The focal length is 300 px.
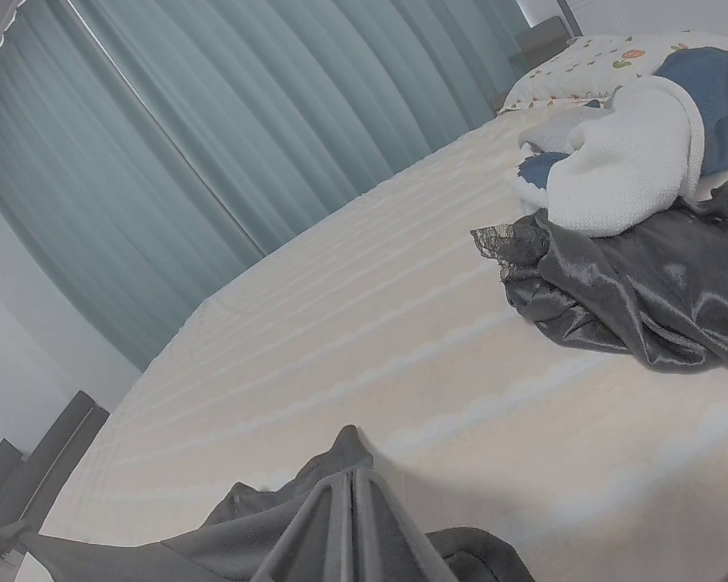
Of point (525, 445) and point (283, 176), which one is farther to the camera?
point (283, 176)

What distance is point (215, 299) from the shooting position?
3.956 feet

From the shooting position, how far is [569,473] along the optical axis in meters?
0.115

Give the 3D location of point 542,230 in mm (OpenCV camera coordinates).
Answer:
(128, -45, 194)

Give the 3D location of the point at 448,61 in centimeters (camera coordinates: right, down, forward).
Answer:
(38.5, -103.1, 113.8)

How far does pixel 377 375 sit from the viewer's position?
0.257m

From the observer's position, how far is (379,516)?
0.060 meters

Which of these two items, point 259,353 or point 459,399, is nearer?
point 459,399

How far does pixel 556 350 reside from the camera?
17.7 centimetres

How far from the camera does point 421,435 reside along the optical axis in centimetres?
18.3

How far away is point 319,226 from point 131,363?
211.3 centimetres

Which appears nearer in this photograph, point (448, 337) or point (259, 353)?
point (448, 337)

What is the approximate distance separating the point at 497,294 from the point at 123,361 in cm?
269.5

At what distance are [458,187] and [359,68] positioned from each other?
3.294 feet

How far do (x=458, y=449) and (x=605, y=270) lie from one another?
0.454ft

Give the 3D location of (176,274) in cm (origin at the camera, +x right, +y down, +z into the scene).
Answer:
(-116.4, -12.2, 164.2)

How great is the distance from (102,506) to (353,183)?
1.451m

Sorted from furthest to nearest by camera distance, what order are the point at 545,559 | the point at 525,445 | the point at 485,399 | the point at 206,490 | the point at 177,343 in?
1. the point at 177,343
2. the point at 206,490
3. the point at 485,399
4. the point at 525,445
5. the point at 545,559

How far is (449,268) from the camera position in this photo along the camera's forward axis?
33.5 centimetres

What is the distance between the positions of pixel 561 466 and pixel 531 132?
1.240ft

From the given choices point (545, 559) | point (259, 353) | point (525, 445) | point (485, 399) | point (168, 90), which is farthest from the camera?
point (168, 90)

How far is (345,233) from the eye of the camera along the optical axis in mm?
759

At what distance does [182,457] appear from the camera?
318 millimetres
